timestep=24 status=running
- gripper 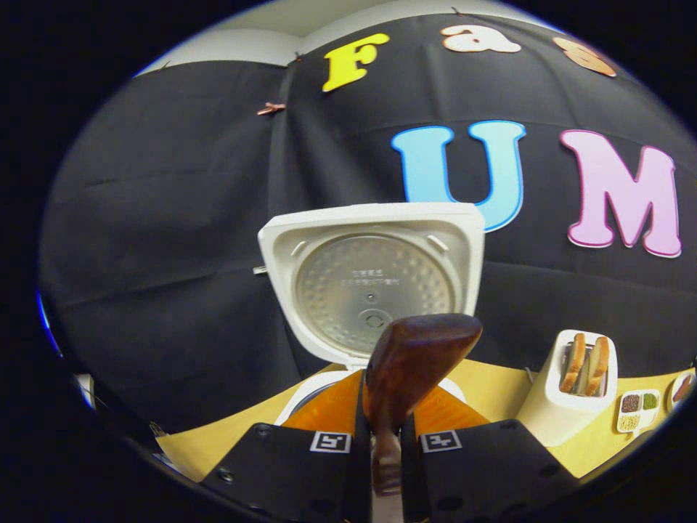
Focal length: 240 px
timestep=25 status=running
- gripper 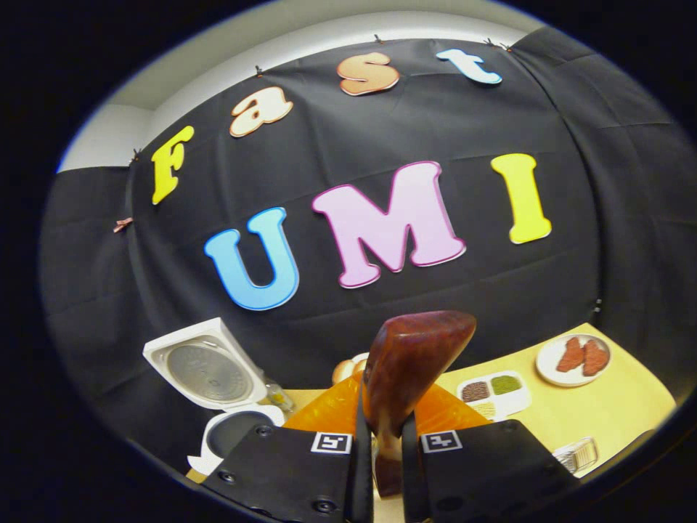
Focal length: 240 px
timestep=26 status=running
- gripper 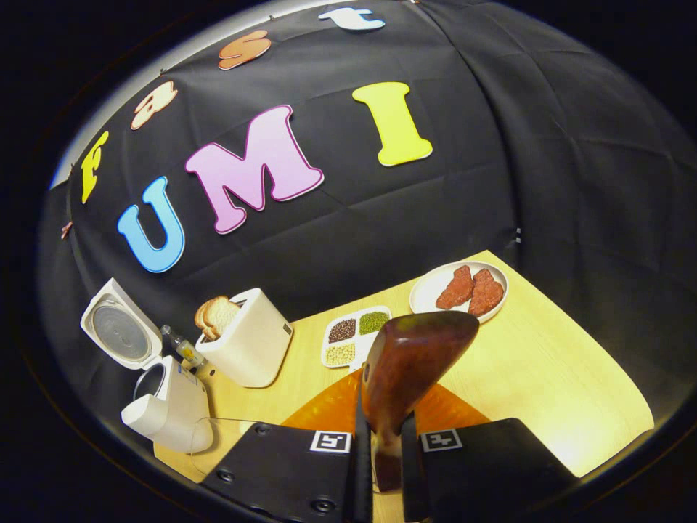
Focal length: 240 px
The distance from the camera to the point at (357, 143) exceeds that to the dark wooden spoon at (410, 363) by 0.499 m.
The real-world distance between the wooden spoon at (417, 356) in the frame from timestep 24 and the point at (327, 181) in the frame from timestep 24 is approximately 0.708 m.
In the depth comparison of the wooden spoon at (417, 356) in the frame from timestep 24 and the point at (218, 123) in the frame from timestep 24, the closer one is the wooden spoon at (417, 356) in the frame from timestep 24.
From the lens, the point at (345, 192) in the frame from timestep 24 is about 0.665 m away.
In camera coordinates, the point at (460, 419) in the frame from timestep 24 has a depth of 0.068 m.
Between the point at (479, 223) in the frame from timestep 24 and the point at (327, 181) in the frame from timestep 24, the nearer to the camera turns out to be the point at (479, 223) in the frame from timestep 24.
